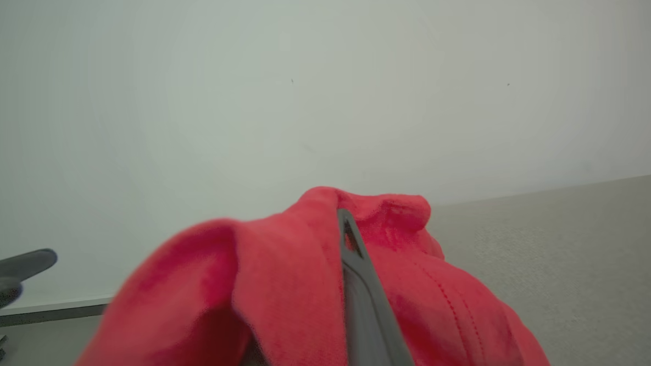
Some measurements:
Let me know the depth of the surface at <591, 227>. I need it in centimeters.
33
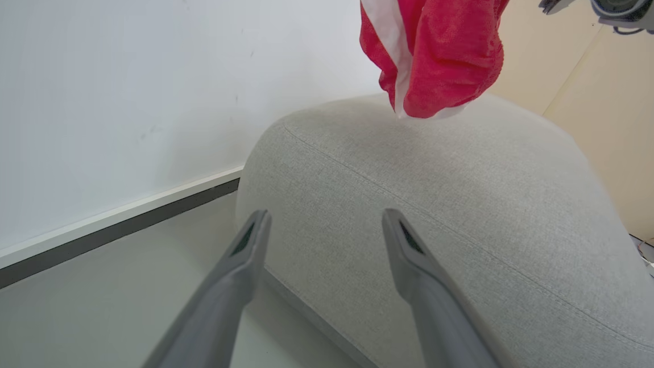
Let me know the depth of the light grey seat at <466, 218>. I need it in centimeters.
30
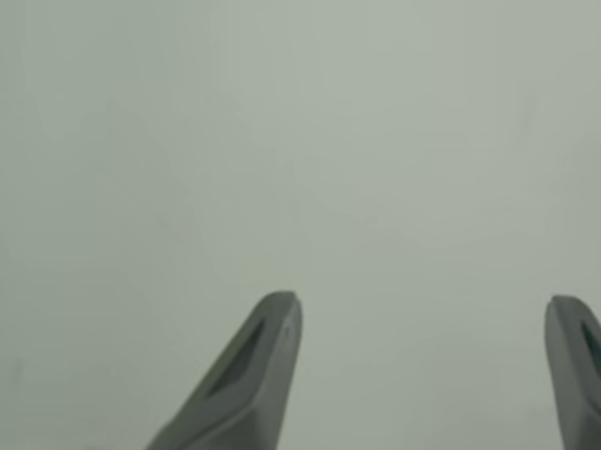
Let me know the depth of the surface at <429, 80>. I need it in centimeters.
47
